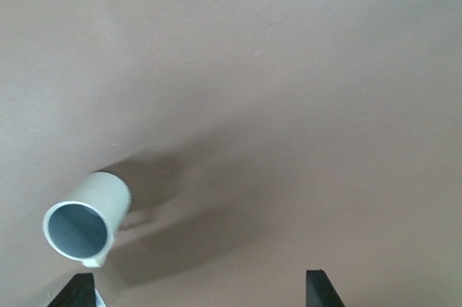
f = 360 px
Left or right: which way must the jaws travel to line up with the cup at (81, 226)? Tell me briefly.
The cup at (81, 226) is positioned to the gripper's left.
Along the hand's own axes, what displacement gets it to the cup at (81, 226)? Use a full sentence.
The gripper should go 17.0 cm to the left, 7.3 cm down and 28.1 cm forward.
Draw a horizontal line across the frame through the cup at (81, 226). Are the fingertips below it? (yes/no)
Yes.
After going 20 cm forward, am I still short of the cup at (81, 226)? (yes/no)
yes
